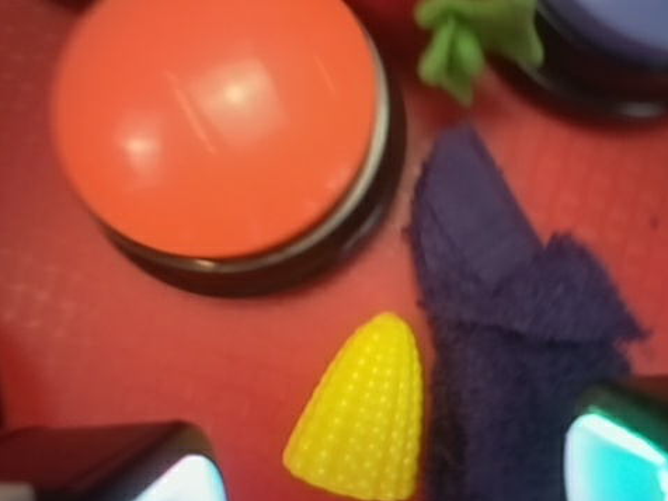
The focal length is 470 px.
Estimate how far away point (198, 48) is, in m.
0.10
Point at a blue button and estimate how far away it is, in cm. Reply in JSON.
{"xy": [636, 0], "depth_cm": 10.6}
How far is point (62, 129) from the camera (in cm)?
9.6
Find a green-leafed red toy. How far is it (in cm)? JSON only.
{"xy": [475, 28], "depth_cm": 10.4}
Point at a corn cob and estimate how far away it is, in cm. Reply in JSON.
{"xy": [359, 411], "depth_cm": 10.5}
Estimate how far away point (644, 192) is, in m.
0.14
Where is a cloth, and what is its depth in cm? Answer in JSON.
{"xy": [517, 351], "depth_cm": 11.7}
